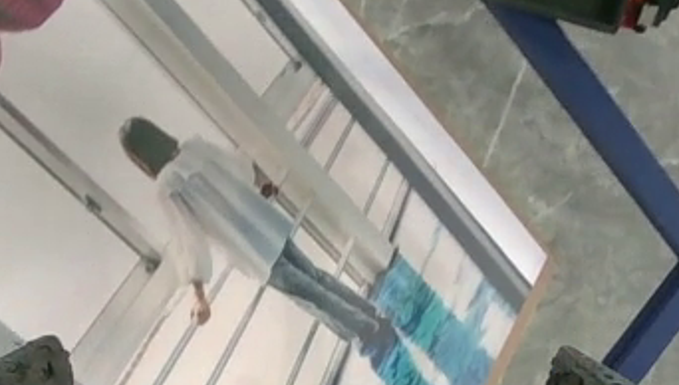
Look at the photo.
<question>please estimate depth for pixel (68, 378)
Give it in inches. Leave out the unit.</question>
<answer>5.7</answer>
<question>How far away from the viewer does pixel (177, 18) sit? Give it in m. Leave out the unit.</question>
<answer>0.424</answer>
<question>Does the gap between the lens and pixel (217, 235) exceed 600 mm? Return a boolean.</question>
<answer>False</answer>
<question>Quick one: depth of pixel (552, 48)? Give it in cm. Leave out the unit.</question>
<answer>42.8</answer>
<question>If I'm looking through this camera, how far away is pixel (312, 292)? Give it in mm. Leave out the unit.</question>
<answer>451</answer>
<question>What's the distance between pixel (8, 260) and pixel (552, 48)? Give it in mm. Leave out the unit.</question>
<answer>272</answer>
